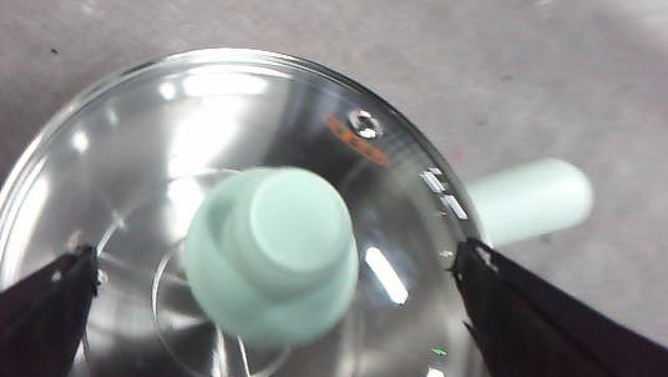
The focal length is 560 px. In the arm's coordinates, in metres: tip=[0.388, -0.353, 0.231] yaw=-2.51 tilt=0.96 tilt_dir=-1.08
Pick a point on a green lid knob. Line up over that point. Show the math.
Green lid knob: pixel (272, 254)
Where the gripper would land: (271, 281)
Error right in the picture ≈ -0.001 m
Error up in the picture ≈ 0.005 m
Picture right, in the arm's axes = (cos(yaw), sin(yaw)) = (cos(-2.51), sin(-2.51)) = (-0.807, -0.590)
Picture up, in the arm's axes = (-sin(yaw), cos(yaw)) = (0.590, -0.807)
Move = error right * picture right + error up * picture up = -0.001 * (-0.807, -0.590) + 0.005 * (0.590, -0.807) = (0.004, -0.003) m
Goal = tip + move = (0.388, -0.353) + (0.004, -0.003) = (0.392, -0.356) m
Length of the move = sqrt(0.004^2 + (-0.003)^2) = 0.005 m
Lined up already (within 0.02 m)? 0.005 < 0.02, so yes
